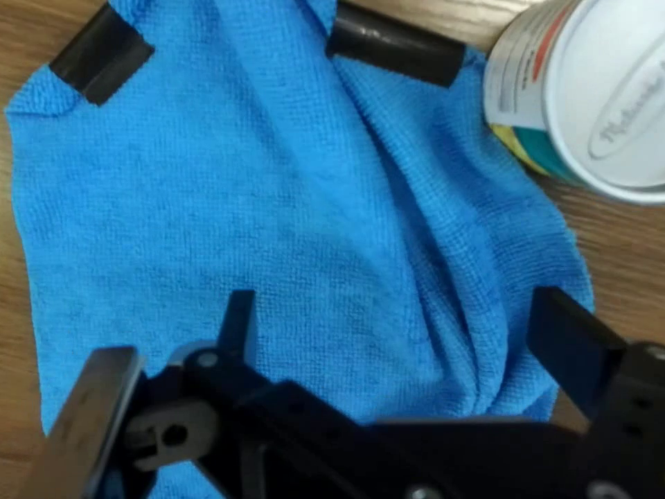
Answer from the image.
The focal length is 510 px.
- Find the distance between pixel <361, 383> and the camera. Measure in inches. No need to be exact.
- 9 in
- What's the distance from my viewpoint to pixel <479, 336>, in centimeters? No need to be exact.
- 21 cm
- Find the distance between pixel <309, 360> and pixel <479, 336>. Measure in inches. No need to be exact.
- 3 in
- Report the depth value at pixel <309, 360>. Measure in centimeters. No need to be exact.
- 24 cm
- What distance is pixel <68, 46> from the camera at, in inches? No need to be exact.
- 8 in
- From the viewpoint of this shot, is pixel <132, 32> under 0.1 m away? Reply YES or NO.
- NO
